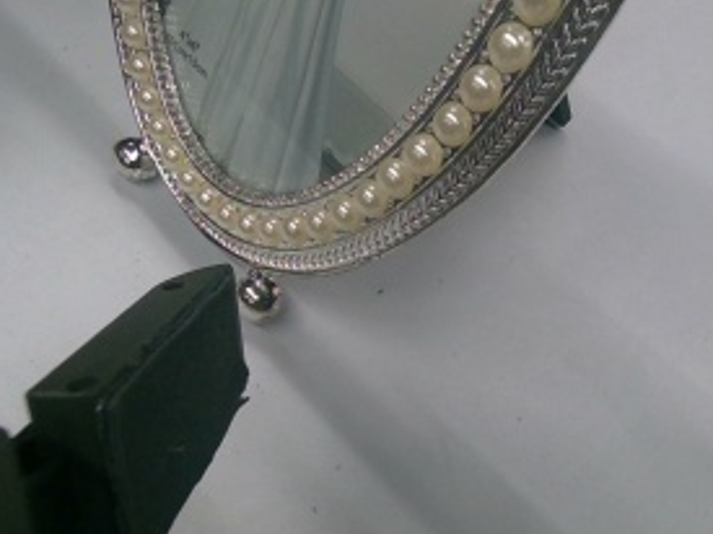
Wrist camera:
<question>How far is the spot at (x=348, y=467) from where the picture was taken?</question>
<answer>0.130 m</answer>
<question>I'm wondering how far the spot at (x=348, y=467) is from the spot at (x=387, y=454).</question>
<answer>0.009 m</answer>
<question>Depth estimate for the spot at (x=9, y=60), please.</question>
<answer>0.187 m</answer>
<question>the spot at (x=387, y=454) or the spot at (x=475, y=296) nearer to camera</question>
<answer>the spot at (x=387, y=454)</answer>
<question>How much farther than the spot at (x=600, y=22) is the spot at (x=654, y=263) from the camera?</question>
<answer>0.091 m</answer>
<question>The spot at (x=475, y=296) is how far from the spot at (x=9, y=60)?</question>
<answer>0.160 m</answer>
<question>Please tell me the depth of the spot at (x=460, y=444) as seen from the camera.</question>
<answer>0.134 m</answer>
